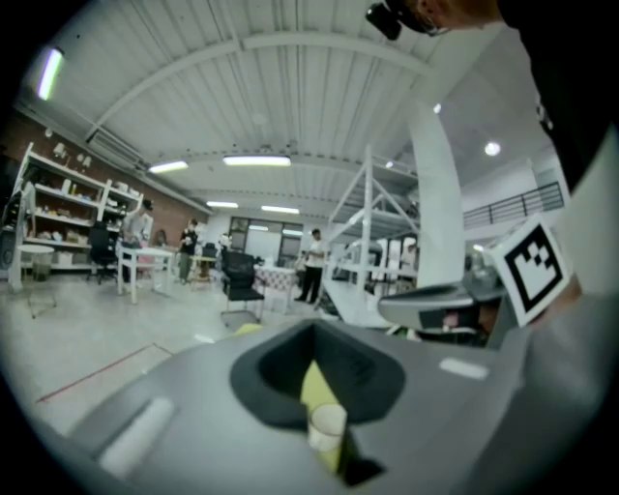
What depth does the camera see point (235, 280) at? 189.0 centimetres
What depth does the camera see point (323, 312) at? 214.8 centimetres
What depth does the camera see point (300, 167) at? 277.2 centimetres
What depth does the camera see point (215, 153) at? 229.7 centimetres
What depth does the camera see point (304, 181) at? 331.5 centimetres
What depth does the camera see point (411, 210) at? 105.7 centimetres
